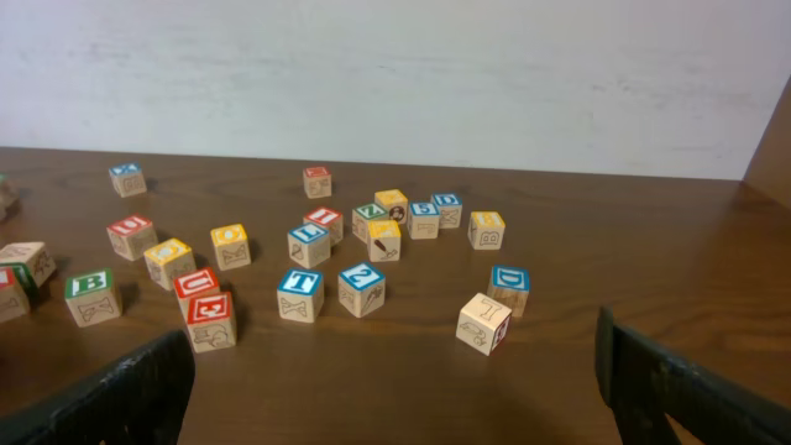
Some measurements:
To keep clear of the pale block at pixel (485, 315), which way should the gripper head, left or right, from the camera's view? left
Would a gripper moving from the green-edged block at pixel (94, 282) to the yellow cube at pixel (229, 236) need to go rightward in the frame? yes
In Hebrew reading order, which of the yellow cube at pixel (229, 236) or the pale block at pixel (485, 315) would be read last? the yellow cube
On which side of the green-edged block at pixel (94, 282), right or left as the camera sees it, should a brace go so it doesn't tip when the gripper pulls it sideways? right
